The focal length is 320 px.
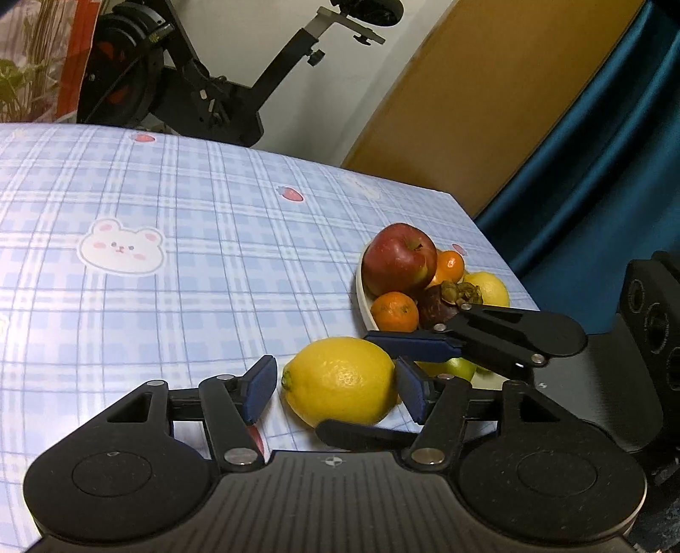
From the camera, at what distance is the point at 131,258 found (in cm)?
18.2

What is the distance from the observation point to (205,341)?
0.580 ft

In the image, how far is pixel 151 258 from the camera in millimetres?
190

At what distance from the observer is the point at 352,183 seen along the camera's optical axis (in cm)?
41.0

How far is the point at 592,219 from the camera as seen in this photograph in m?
0.435

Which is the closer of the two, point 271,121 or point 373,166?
point 373,166

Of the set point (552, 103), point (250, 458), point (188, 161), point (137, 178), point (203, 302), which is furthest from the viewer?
point (552, 103)

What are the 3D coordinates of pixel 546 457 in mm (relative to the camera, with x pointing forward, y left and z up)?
(49, -44, -35)

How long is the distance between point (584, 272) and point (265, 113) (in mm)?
1117

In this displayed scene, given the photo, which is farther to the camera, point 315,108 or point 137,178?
point 315,108

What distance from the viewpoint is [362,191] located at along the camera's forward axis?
40.8 cm

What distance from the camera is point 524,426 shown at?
0.205ft

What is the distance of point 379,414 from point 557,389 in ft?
0.292

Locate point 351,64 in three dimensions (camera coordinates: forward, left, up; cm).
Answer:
(93.4, -5.4, 79.8)

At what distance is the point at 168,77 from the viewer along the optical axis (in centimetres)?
71.2

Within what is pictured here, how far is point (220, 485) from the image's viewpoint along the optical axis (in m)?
0.049

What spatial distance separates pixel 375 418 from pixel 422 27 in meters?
1.236

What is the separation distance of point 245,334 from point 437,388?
0.128m

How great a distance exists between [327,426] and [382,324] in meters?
0.105

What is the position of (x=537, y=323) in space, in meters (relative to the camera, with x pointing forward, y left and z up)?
(0.160, -0.118, -0.021)

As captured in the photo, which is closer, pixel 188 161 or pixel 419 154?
pixel 188 161

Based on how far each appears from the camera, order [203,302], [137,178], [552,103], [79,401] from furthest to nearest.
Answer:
[552,103], [137,178], [203,302], [79,401]

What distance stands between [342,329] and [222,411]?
6.37 inches
